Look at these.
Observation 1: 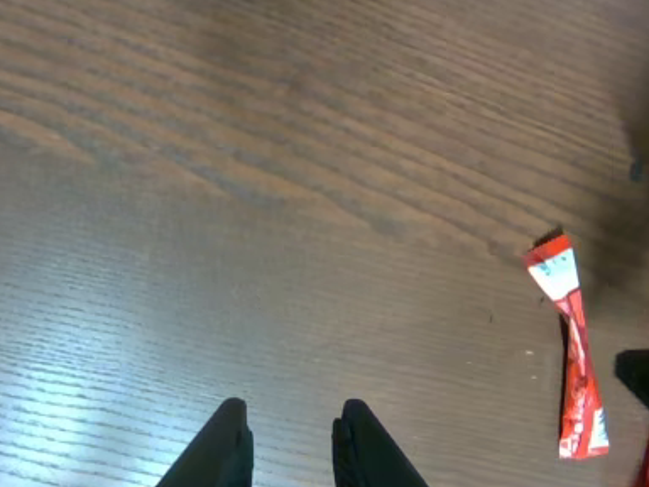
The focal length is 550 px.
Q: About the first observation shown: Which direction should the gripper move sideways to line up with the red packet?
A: right
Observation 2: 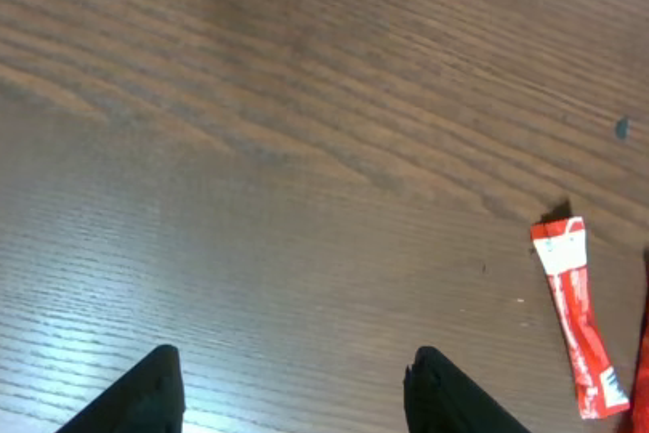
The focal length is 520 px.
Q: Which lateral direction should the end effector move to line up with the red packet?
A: right
